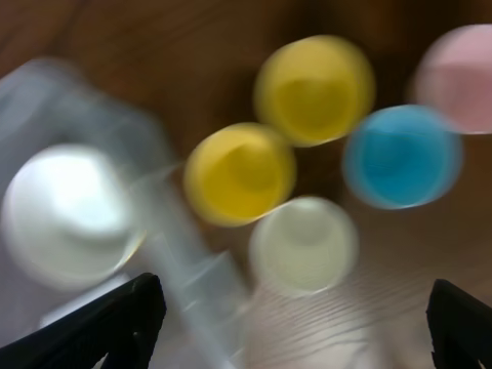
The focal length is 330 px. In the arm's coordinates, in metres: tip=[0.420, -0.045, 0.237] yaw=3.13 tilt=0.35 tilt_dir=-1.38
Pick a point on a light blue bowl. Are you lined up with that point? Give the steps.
Light blue bowl: at (402, 163)
Spot straight below the gripper: (308, 209)
Gap right in the picture ≈ 0.076 m
Gap up in the picture ≈ 0.036 m
Picture right, in the arm's axes = (cos(yaw), sin(yaw)) = (cos(3.13), sin(3.13)) = (-1.000, 0.012)
Picture up, in the arm's axes = (-sin(yaw), cos(yaw)) = (-0.012, -1.000)
Move = gap right * picture right + gap up * picture up = 0.076 * (-1.000, 0.012) + 0.036 * (-0.012, -1.000) = (-0.076, -0.035) m
New position = tip + move = (0.420, -0.045) + (-0.076, -0.035) = (0.344, -0.080) m
Length of the move = sqrt((-0.076)^2 + (-0.035)^2) = 0.084 m
Lined up (within 0.02 m)? 0.084 >= 0.02, so no
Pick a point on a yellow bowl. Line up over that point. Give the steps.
Yellow bowl: at (313, 98)
Spot straight below the gripper: (308, 209)
Gap right in the picture ≈ 0.003 m
Gap up in the picture ≈ 0.088 m
Picture right, in the arm's axes = (cos(yaw), sin(yaw)) = (cos(3.13), sin(3.13)) = (-1.000, 0.012)
Picture up, in the arm's axes = (-sin(yaw), cos(yaw)) = (-0.012, -1.000)
Move = gap right * picture right + gap up * picture up = 0.003 * (-1.000, 0.012) + 0.088 * (-0.012, -1.000) = (-0.004, -0.088) m
New position = tip + move = (0.420, -0.045) + (-0.004, -0.088) = (0.416, -0.133) m
Length of the move = sqrt((-0.004)^2 + (-0.088)^2) = 0.088 m
Already lined up (within 0.02 m)? 0.088 >= 0.02, so no
